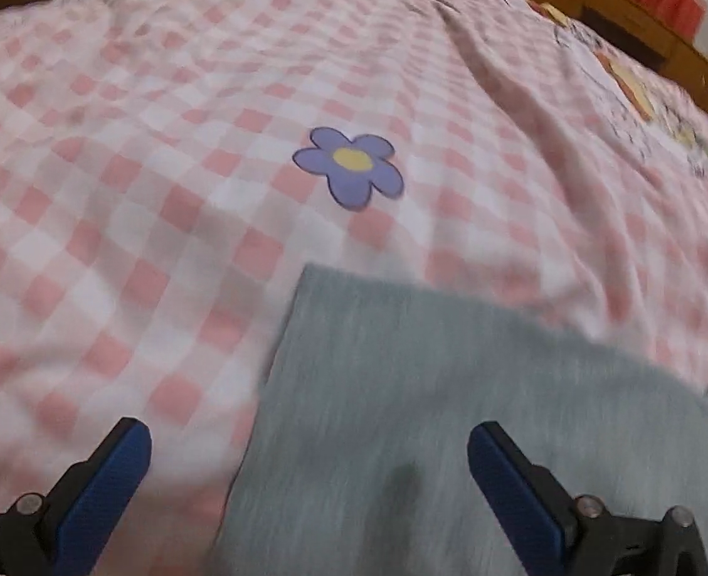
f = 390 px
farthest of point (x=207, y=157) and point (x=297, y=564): point (x=207, y=157)
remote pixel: no remote in view
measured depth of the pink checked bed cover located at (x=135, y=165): 14.8 cm
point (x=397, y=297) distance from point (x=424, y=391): 4.0 cm
